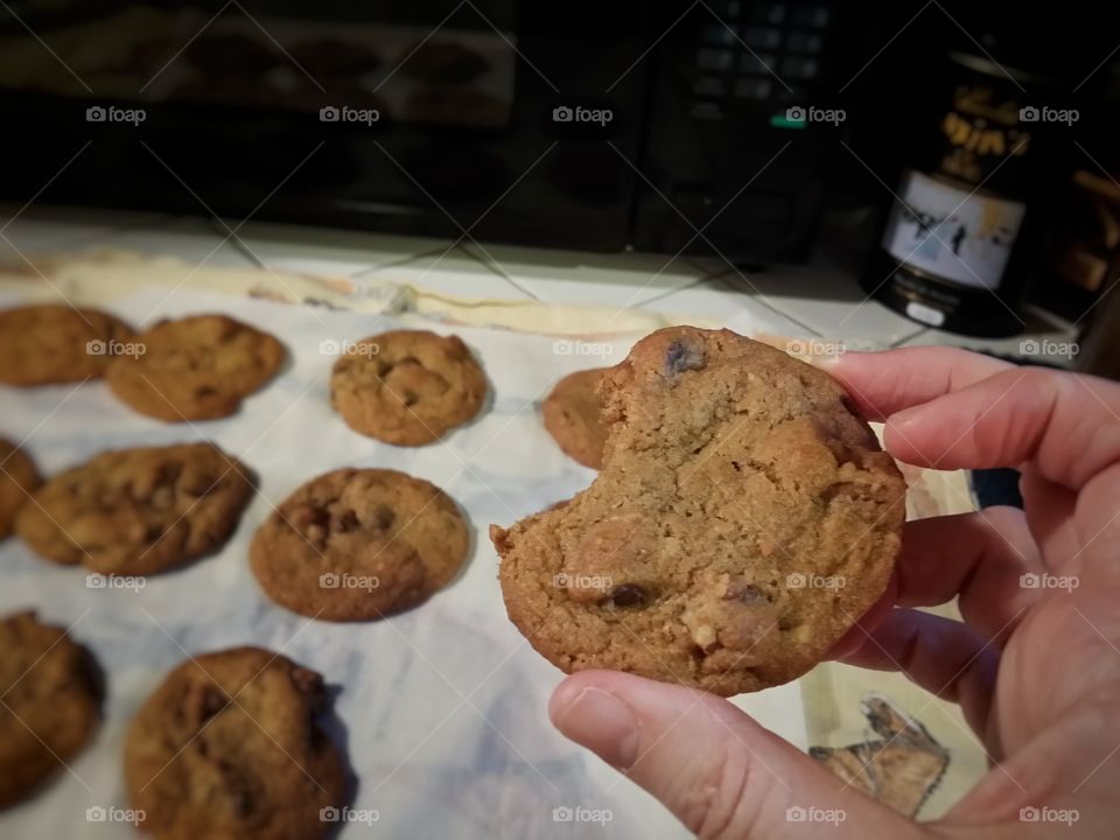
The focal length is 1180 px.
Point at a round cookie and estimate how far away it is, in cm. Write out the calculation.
Pixel: (712, 523)
Opposite edges: (533, 645), (862, 421)
Span in the image = sqrt((862 - 533)^2 + (645 - 421)^2) = 398 px
Physical span ≈ 7.0 cm
Depth = focal length * physical span / span in the image = 1180 * 7.0 / 398 = 20.8 cm
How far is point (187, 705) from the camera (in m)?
0.29
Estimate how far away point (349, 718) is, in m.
0.29
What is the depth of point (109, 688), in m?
0.30
